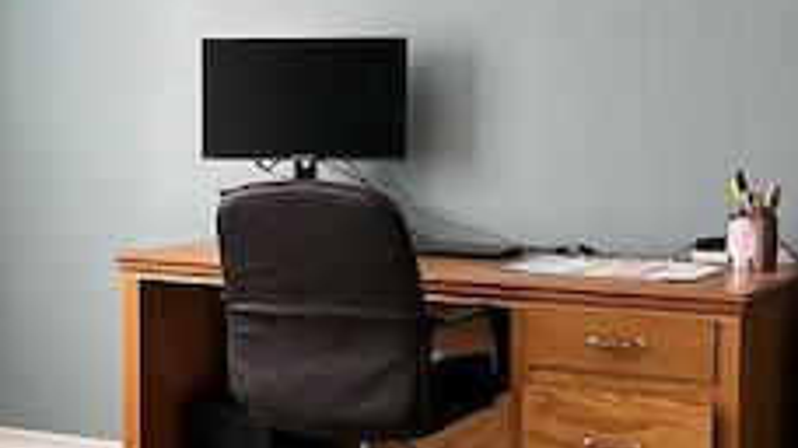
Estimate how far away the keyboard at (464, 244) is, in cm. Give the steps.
Opposite edges: (415, 243), (524, 253)
Actual size ≈ 28.4 cm
Size in the image = √((524 − 415)² + (253 − 243)²) = 109 px
Focal length ≈ 1570 px
Depth = focal length × actual size / size in the image = 1570 × 28.4 / 109 = 409.1 cm
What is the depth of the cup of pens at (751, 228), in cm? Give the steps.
Opposite edges: (743, 169), (740, 273)
Actual size ≈ 23.6 cm
Size in the image = √((743 − 740)² + (273 − 169)²) = 104 px
Depth = focal length × actual size / size in the image = 1570 × 23.6 / 104 = 356.3 cm
